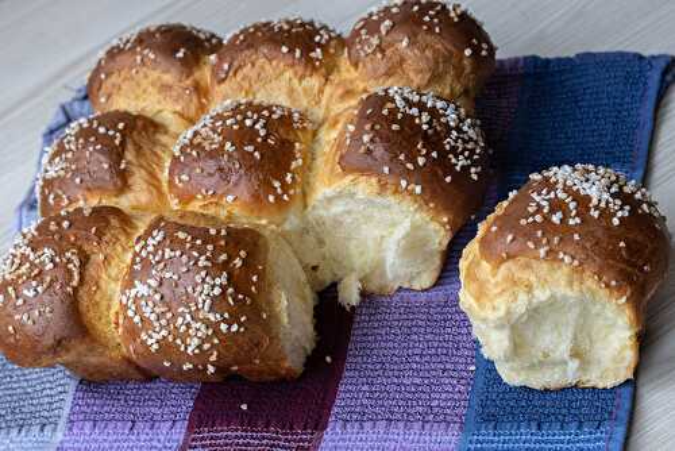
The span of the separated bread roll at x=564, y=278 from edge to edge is 0.07 m.
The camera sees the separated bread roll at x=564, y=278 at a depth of 0.61 m.
